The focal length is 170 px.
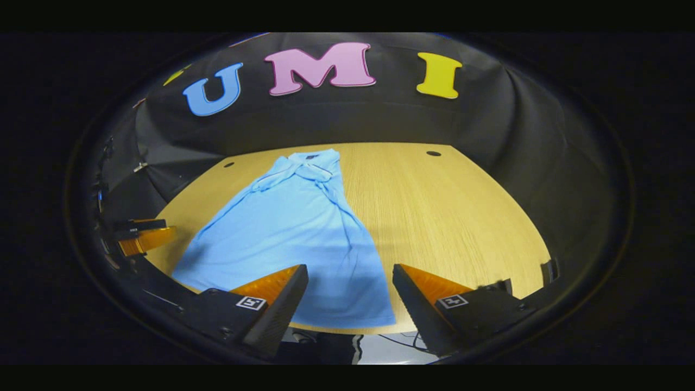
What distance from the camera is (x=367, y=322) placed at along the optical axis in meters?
0.148

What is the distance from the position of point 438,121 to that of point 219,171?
3.418 feet

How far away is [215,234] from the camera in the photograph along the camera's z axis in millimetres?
266

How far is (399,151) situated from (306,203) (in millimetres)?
427

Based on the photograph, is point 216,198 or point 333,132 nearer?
point 216,198

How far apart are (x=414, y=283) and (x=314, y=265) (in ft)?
0.511

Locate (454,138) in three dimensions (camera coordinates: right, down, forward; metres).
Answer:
(0.501, -0.373, 0.572)

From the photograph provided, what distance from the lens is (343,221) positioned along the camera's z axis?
0.290 m

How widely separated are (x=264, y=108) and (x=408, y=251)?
75.0cm

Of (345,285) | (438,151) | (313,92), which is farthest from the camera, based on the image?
(438,151)

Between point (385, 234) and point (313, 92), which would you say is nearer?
point (385, 234)

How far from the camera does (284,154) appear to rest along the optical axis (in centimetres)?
62.3

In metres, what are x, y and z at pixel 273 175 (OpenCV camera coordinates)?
(-0.219, -0.110, 0.443)

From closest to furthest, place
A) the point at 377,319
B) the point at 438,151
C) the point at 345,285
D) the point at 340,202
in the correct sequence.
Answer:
the point at 377,319, the point at 345,285, the point at 340,202, the point at 438,151

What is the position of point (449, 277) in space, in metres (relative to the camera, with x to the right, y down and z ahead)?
(0.148, 0.114, 0.182)

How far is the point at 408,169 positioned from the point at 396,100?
13.26 inches

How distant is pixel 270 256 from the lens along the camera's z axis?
0.768 feet

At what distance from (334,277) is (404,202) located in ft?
0.721

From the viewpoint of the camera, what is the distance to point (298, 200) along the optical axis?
13.89 inches

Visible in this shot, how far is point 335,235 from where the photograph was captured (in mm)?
267

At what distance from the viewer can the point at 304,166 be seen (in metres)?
0.482

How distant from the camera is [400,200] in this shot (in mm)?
337

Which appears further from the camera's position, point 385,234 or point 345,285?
point 385,234
